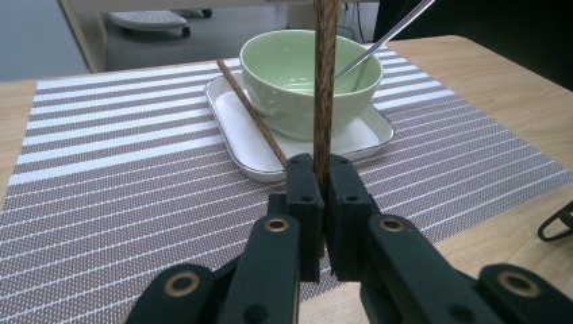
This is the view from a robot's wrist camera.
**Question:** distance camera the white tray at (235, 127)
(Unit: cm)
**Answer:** 27.5 centimeters

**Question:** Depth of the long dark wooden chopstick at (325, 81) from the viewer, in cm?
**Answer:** 8.4 centimeters

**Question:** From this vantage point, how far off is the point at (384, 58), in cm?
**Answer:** 41.7 centimeters

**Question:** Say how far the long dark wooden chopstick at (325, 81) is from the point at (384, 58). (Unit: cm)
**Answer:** 37.8 centimeters

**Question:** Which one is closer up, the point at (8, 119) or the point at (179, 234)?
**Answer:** The point at (179, 234)

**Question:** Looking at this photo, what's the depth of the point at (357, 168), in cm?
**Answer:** 25.5 centimeters

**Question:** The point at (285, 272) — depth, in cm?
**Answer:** 5.7 centimeters

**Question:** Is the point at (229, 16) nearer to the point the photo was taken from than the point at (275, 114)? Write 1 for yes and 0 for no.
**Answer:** 0

